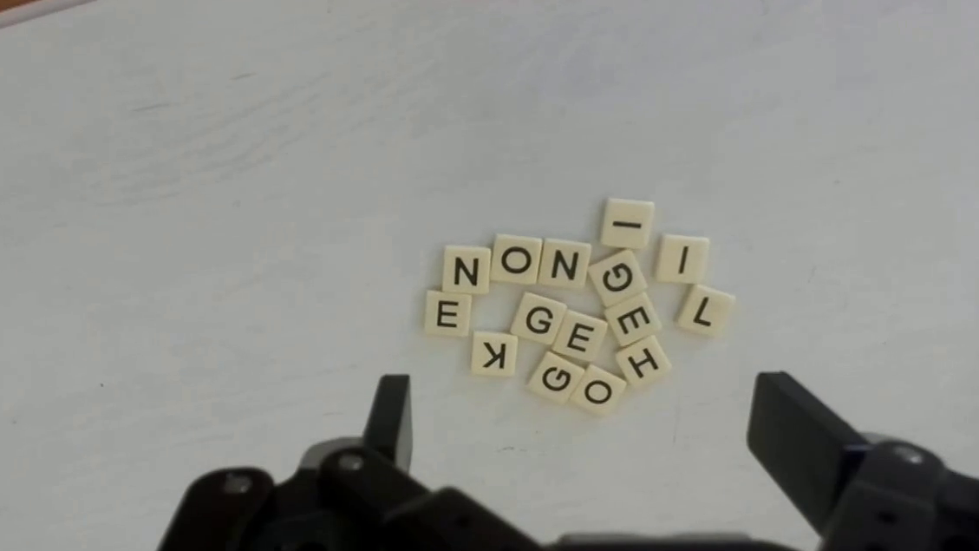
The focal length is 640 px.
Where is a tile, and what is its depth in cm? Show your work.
Position in the image: (539, 318)
Opposite edges: (531, 340), (547, 297)
Size in the image = √((547 − 531)² + (340 − 297)²) = 46 px
Actual size ≈ 1.9 cm
Depth = focal length × actual size ÷ size in the image = 640 × 1.9 ÷ 46 = 26.4 cm
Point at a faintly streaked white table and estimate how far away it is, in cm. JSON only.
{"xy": [210, 216], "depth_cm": 25.3}
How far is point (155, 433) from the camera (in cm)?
28.6
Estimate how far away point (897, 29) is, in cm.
22.7
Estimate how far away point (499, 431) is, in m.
0.283
